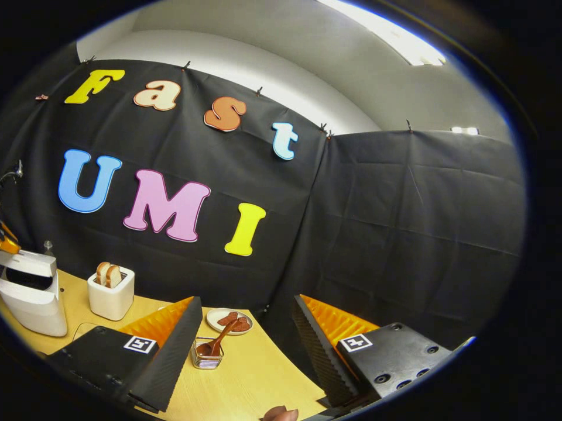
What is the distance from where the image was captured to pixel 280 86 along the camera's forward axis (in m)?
1.155

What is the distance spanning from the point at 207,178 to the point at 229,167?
0.127 m

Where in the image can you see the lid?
[33, 261]

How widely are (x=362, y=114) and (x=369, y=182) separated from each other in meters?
1.504

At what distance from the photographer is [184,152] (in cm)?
73.8

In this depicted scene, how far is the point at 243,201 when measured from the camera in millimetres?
920

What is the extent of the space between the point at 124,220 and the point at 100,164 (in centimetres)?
32.2

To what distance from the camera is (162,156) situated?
680 millimetres

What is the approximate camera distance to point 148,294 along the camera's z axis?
0.648 metres

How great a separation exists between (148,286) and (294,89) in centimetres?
180.4

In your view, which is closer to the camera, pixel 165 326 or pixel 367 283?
pixel 165 326

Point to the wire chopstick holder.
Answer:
[204, 360]

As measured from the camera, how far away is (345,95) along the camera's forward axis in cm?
170.6

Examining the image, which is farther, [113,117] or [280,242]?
[280,242]

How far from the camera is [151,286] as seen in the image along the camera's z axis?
65.9 cm

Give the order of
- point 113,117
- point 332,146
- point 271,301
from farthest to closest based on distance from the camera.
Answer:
point 332,146, point 271,301, point 113,117

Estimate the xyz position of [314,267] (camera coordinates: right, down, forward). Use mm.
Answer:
(203, 365, 1029)

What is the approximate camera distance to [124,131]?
21.95 inches

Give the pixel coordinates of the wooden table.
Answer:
(246,380)

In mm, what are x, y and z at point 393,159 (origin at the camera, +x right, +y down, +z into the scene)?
(684, -337, 944)
